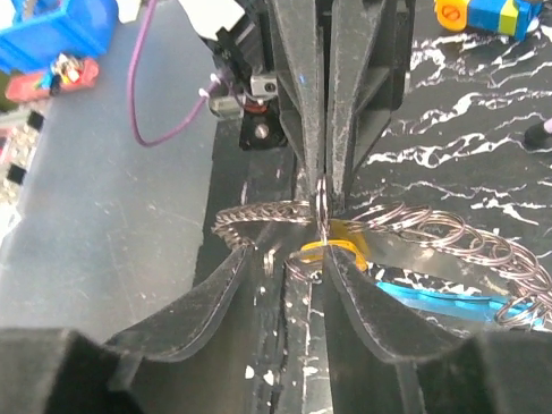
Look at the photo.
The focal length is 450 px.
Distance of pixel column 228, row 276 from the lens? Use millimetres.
113 millimetres
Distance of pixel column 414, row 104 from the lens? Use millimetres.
533 millimetres
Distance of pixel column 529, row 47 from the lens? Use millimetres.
501 millimetres
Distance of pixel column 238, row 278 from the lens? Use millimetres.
112 millimetres
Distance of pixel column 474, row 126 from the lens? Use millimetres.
493 millimetres
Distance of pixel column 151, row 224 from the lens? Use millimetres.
627 millimetres
